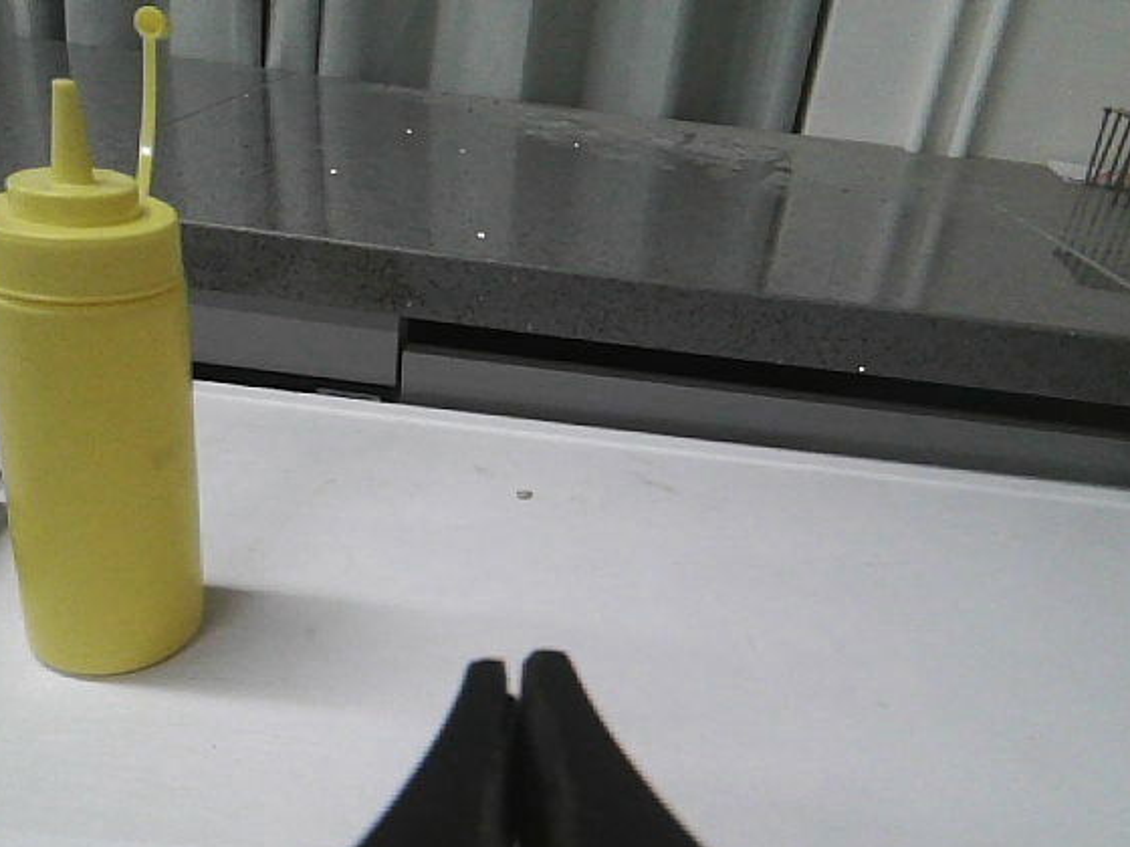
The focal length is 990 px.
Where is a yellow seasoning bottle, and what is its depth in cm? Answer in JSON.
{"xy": [75, 253], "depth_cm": 28.7}
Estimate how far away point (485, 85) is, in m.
1.102
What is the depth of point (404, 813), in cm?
8.1
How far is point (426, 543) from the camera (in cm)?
46.2
